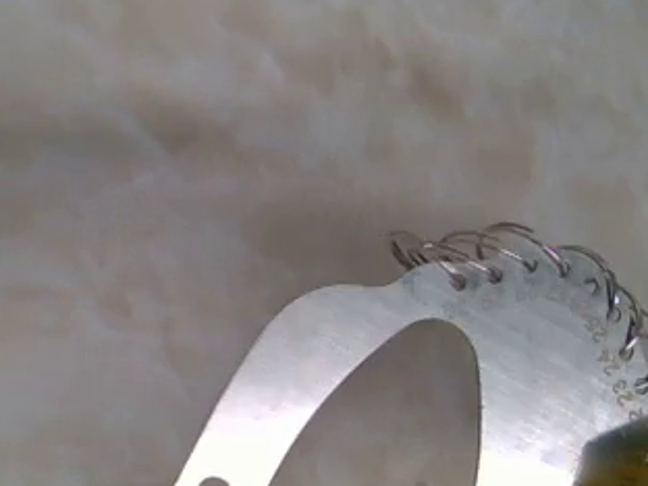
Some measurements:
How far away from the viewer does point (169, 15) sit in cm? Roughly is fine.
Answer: 37 centimeters
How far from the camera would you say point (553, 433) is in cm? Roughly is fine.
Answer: 21 centimeters
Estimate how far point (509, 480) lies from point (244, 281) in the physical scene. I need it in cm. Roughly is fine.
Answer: 16 centimeters
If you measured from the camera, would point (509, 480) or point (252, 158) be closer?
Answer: point (509, 480)
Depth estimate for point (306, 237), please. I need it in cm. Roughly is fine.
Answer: 37 centimeters
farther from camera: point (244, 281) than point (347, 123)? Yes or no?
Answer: no
